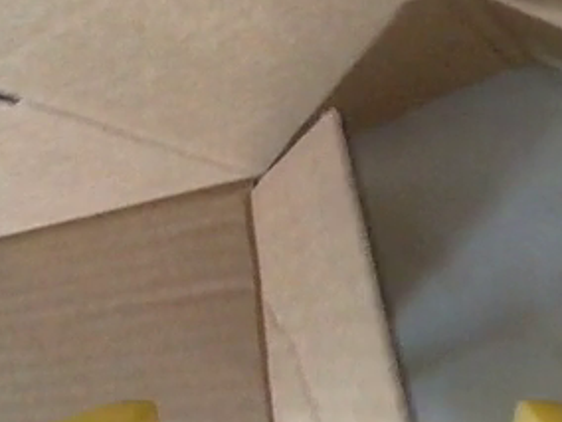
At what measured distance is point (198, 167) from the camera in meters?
0.14

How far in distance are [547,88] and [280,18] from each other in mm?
50

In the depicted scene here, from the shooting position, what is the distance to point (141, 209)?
16.2cm

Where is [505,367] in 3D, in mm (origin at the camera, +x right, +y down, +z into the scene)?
(35, 24, 121)

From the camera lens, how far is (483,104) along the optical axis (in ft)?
0.41

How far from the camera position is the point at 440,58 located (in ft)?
0.38

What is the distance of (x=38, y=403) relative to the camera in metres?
0.17

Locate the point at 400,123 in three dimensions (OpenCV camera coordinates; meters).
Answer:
(0.021, -0.015, 0.133)

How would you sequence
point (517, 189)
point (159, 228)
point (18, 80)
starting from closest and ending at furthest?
1. point (18, 80)
2. point (517, 189)
3. point (159, 228)

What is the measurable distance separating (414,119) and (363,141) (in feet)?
0.03

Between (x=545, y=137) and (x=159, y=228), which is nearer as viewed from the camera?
(x=545, y=137)

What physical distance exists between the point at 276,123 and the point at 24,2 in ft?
0.17

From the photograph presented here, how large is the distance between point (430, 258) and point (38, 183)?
71mm

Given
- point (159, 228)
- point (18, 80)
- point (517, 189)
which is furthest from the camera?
point (159, 228)

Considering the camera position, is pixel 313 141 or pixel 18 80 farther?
pixel 313 141

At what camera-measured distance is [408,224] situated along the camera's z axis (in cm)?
13.1

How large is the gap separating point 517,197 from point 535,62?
0.86 inches

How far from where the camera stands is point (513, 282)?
0.12m

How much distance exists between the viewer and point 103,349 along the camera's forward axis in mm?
163

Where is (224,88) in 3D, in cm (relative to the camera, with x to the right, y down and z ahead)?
(-0.8, -1.8, 11.2)

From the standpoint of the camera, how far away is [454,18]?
10.3cm
